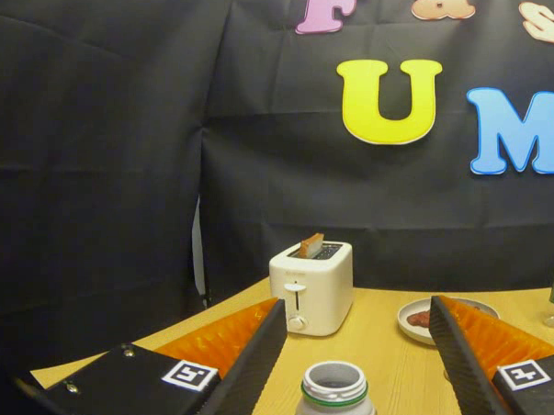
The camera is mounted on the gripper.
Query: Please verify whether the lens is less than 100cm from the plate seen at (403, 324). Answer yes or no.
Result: yes
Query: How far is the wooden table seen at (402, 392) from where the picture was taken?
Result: about 30.6cm
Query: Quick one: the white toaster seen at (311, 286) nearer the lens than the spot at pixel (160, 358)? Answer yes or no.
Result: no
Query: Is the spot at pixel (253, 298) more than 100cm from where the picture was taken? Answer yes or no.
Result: no
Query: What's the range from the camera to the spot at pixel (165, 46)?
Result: about 76.2cm
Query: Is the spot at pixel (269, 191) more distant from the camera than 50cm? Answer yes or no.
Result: yes
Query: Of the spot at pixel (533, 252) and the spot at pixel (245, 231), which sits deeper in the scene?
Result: the spot at pixel (245, 231)
